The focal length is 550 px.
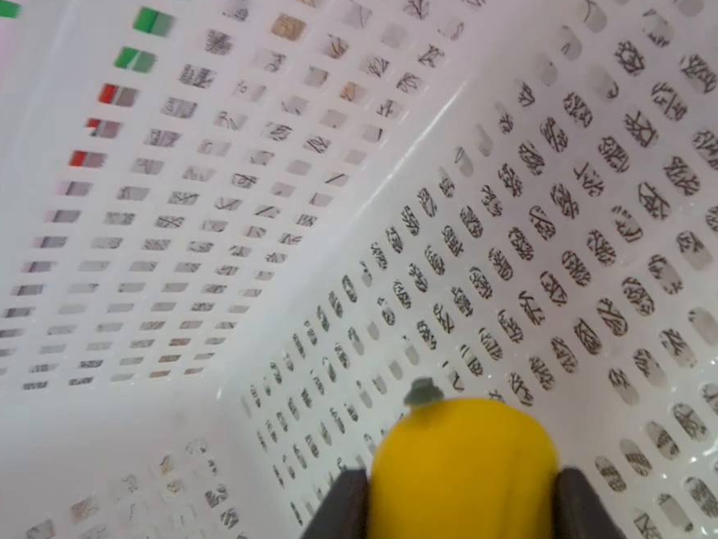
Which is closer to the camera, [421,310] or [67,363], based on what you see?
[421,310]

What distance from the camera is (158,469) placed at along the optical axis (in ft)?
0.854

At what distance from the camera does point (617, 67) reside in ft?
0.452

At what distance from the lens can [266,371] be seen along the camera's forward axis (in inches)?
10.25

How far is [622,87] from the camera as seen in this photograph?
0.138 meters

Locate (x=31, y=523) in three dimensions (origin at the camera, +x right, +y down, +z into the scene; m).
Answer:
(-0.114, 0.083, 0.237)

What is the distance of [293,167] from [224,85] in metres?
0.041

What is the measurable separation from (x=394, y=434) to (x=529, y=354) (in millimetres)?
90

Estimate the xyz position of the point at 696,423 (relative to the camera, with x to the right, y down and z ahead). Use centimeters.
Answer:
(9.5, 4.1, 14.5)

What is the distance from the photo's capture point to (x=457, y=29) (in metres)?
0.158

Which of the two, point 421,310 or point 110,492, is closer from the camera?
point 421,310

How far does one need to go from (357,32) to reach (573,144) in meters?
0.069

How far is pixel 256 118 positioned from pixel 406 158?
5.5 cm

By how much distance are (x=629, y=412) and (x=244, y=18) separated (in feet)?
0.476

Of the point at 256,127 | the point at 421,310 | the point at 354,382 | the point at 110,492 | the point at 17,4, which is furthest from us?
the point at 17,4

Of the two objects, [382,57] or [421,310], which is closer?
[382,57]

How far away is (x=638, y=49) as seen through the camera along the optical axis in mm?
133

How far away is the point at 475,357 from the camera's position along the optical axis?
0.613 feet

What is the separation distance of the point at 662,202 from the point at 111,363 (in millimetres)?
207

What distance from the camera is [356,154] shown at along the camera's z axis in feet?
0.622

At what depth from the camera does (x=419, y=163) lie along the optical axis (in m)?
0.188

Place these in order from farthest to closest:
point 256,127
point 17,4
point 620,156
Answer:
point 17,4, point 256,127, point 620,156

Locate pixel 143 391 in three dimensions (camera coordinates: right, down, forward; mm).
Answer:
(-86, 45, 260)
